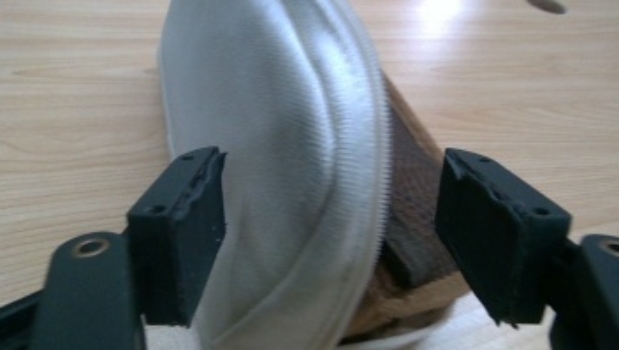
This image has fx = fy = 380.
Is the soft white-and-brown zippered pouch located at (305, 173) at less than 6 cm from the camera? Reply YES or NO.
NO
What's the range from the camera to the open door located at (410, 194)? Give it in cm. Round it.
This image doesn't seem to have an open door in it.
